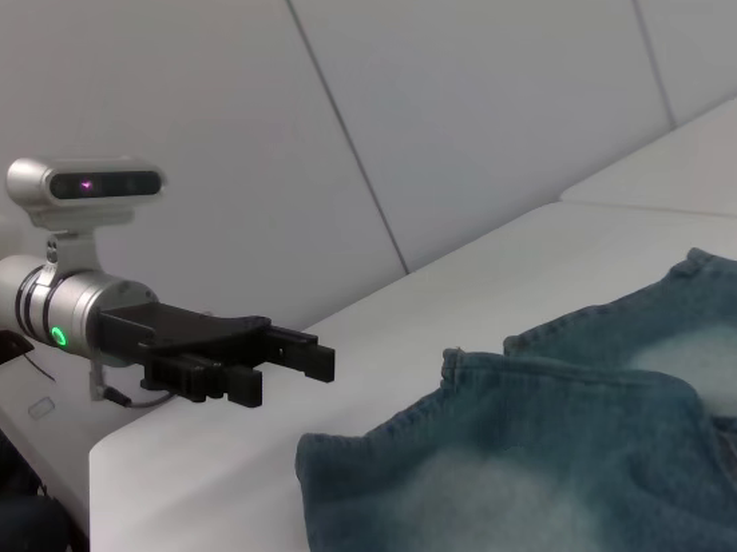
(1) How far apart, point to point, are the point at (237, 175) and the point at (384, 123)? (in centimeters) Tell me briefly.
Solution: roughly 17.5cm
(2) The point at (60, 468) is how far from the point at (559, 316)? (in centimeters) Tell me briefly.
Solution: That's roughly 122.0cm.
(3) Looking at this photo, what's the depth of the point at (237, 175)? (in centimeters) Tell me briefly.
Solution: Approximately 87.1cm.
